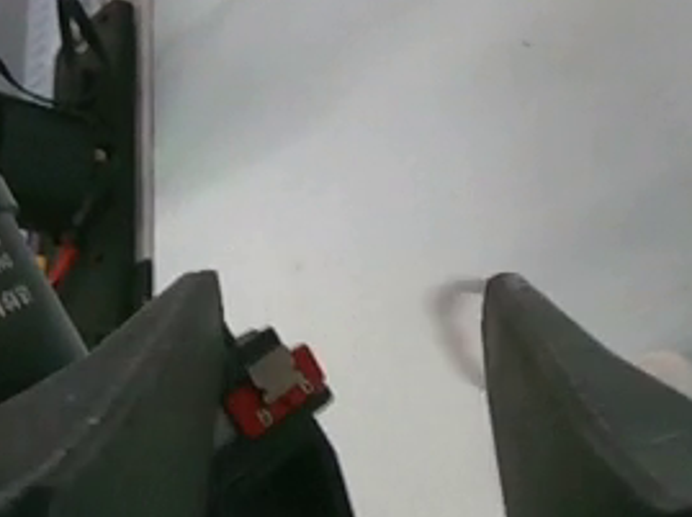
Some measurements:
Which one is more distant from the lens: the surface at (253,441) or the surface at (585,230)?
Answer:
The surface at (585,230)
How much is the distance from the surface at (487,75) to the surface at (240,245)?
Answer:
137 mm
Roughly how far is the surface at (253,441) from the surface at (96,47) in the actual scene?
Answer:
413 mm
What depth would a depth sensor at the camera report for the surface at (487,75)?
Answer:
337 mm
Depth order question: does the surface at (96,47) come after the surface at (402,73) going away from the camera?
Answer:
Yes
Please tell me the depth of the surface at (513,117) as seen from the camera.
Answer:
325 mm
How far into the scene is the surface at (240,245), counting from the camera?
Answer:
421 mm
